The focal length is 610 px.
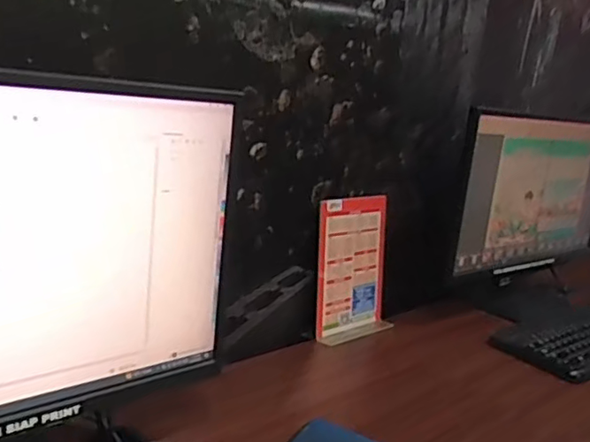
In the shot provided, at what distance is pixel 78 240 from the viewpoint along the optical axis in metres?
0.501

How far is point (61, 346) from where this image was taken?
50.8 centimetres

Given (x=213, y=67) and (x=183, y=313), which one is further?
(x=213, y=67)

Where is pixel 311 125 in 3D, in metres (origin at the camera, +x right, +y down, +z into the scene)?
(0.023, -0.132, 0.839)

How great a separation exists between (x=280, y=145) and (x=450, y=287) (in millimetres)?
408

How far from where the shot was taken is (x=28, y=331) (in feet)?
1.591

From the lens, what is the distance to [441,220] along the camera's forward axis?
101.0 cm

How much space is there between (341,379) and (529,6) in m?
0.786

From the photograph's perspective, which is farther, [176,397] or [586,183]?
[586,183]

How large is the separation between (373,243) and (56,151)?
23.80 inches

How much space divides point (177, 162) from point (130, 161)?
0.150ft

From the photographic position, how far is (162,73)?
664 mm

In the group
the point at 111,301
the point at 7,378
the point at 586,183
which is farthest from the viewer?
the point at 586,183

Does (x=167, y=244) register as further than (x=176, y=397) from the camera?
No

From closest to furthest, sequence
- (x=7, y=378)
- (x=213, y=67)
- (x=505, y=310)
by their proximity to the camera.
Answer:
(x=7, y=378) < (x=213, y=67) < (x=505, y=310)

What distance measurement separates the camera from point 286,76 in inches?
30.86

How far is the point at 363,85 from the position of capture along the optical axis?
89.1 cm

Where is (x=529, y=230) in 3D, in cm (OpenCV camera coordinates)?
(43.6, 1.7, 112.8)

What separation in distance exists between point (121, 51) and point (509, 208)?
0.762 metres

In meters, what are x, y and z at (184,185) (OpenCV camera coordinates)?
(-0.101, -0.033, 0.556)

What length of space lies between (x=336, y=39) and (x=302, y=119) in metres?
0.121

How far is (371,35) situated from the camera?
2.865 feet

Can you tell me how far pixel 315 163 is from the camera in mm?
866
